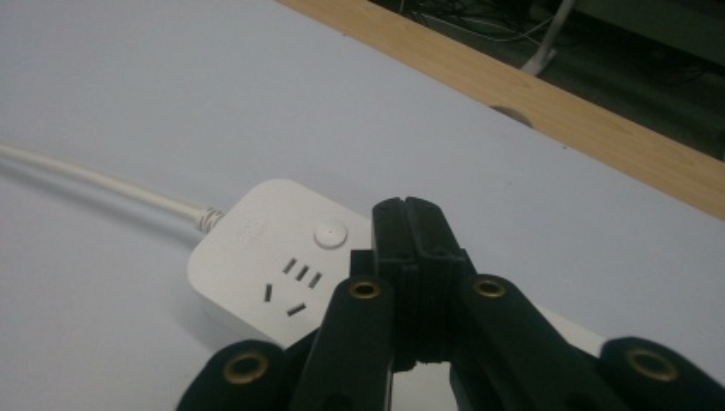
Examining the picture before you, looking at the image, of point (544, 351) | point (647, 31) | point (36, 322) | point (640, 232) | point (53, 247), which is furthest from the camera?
point (647, 31)

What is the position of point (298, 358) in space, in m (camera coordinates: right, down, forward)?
(-0.011, 0.026, 0.063)

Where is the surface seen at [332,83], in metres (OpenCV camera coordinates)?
(-0.022, -0.091, 0.279)

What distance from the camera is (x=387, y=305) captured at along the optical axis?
66 millimetres

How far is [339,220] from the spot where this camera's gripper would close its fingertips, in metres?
0.063

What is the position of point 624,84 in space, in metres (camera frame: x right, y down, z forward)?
(1.078, -0.493, 1.511)

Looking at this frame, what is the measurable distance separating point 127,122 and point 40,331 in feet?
0.432

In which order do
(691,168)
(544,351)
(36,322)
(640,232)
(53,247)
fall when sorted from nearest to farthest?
(544,351) → (36,322) → (53,247) → (640,232) → (691,168)

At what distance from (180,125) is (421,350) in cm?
22.2

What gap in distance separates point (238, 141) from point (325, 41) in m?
0.129

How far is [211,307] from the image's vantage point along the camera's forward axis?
0.154 metres

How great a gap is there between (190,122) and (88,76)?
89 millimetres

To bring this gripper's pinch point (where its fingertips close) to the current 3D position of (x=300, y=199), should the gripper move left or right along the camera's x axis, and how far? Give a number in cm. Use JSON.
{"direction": "left", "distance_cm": 3.8}

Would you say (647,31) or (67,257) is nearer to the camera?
(67,257)

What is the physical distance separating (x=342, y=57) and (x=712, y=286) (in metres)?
0.286

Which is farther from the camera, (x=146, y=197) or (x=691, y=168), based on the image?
(x=691, y=168)

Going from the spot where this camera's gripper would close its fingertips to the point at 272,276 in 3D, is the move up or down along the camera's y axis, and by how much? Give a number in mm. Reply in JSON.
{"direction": "down", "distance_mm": 23}

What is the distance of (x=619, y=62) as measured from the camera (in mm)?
1607

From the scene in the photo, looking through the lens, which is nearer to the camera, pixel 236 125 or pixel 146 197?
pixel 146 197

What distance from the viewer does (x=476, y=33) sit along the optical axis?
1.591 metres

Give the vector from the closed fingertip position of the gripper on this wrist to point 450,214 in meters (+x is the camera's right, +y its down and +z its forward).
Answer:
(0.044, -0.001, 0.109)

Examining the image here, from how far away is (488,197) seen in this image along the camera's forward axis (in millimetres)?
232

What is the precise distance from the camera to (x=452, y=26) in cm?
159.7

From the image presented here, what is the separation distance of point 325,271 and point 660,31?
5.005 ft

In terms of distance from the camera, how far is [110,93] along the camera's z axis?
0.820ft

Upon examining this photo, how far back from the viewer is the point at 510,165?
25.0cm

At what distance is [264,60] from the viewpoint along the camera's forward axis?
11.28 inches
